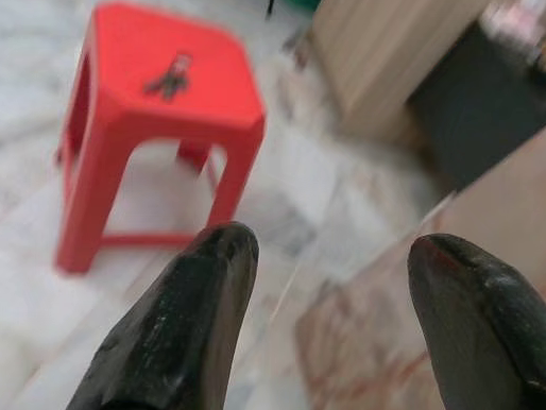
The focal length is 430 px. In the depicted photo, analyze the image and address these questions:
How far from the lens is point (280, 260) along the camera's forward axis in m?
1.10

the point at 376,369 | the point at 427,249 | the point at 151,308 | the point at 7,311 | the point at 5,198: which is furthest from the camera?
the point at 5,198

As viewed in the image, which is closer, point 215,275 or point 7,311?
point 215,275

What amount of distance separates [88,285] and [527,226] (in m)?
0.79

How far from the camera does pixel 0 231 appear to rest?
86.5cm

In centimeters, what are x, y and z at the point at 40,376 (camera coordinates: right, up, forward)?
(-40.1, -29.7, 74.4)

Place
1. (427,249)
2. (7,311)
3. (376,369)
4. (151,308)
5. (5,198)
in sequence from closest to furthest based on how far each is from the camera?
(151,308) < (427,249) < (376,369) < (7,311) < (5,198)

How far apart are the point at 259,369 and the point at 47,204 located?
57.6 centimetres

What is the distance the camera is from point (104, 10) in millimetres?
724

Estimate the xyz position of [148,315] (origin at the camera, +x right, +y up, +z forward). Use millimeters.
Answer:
(-18, -16, 63)

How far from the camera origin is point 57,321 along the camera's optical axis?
807 mm

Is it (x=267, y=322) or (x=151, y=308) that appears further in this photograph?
(x=267, y=322)

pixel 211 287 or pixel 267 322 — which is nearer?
pixel 211 287

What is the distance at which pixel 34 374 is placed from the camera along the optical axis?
2.435ft

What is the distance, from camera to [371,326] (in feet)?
1.88

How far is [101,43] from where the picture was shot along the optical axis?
664 mm

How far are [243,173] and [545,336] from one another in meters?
0.73

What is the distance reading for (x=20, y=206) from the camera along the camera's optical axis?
910mm

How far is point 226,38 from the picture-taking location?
0.83 metres

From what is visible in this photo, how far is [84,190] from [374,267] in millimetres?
483

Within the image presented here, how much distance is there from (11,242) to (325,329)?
25.22 inches

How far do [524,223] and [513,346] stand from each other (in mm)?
412

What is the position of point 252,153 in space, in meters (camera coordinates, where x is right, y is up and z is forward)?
(-0.036, 0.089, 0.749)
